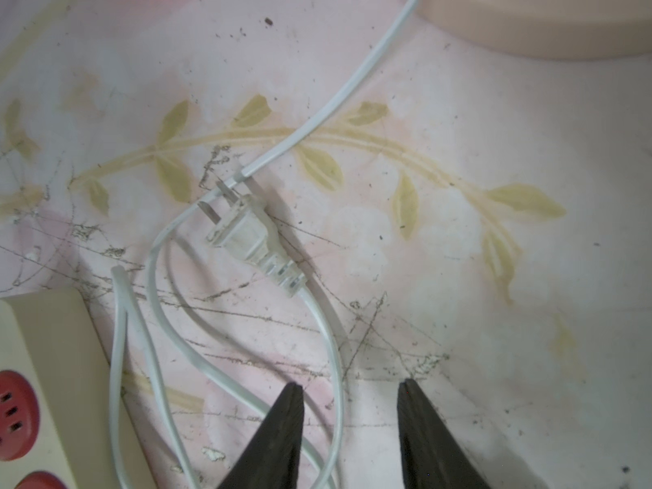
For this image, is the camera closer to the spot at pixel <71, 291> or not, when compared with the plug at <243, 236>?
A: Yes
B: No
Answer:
B
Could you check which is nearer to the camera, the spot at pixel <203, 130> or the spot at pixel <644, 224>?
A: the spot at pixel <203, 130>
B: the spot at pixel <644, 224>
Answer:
B
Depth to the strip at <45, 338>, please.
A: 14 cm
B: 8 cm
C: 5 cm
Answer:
A
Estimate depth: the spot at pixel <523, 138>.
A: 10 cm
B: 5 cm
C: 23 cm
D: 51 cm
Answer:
A
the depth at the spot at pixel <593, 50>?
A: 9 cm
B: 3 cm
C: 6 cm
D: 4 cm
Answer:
A
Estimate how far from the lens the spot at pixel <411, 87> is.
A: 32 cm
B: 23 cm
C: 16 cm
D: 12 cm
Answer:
D
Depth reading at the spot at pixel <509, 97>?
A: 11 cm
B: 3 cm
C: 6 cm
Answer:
A
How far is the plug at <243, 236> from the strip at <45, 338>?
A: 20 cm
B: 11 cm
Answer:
B
